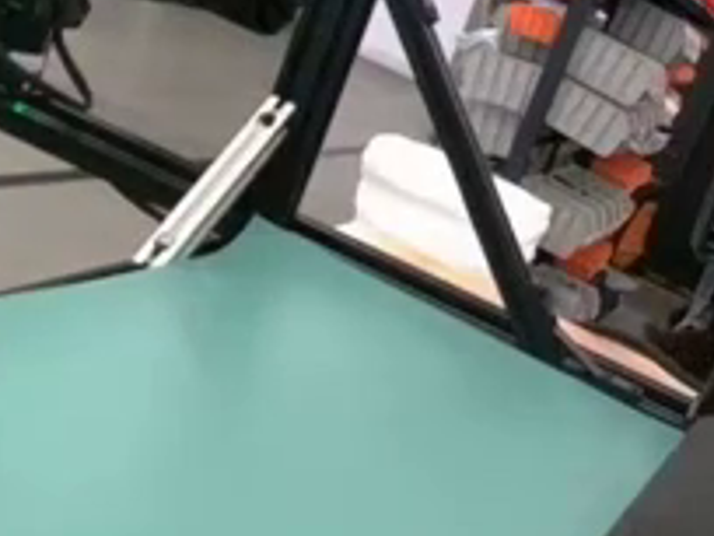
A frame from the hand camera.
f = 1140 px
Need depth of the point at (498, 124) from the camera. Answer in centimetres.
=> About 277 cm.
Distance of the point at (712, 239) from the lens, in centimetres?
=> I'd say 58 cm.
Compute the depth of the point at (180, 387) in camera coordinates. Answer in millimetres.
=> That's 586 mm.
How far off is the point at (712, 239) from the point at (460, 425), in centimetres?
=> My estimate is 18 cm.
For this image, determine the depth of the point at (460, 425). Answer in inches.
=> Estimated at 25 in.
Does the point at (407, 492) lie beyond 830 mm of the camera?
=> No.
